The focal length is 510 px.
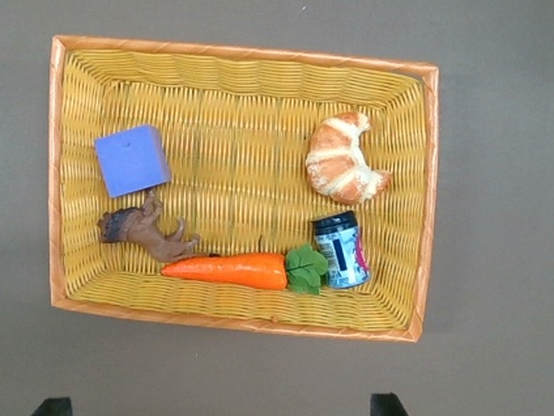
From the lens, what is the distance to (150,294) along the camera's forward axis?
546 millimetres

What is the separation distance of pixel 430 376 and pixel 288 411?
17.2 cm

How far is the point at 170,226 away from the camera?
57.5 cm

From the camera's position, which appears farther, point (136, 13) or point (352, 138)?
point (136, 13)

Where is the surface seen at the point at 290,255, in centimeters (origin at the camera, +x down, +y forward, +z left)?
(5.2, 55.3, -1.4)

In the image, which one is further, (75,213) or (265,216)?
(265,216)

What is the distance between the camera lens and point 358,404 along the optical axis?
0.595m

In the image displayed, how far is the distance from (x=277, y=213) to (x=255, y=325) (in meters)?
0.128

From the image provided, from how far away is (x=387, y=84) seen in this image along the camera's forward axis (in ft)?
1.733

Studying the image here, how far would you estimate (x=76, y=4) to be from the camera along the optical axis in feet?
1.867

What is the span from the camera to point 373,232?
583 millimetres

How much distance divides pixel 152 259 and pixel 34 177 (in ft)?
0.555

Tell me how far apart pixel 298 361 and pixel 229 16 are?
40.4 cm

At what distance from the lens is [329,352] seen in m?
0.591

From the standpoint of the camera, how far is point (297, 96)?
561 millimetres

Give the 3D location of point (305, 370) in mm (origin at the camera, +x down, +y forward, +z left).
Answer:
(192, 592, -33)

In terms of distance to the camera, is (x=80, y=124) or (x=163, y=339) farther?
(x=163, y=339)

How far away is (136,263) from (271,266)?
0.514 feet

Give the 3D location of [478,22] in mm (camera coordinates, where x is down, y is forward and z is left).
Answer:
(-206, 572, -224)

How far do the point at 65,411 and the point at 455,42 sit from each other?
22.05 inches

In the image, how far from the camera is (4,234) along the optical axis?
0.582 metres
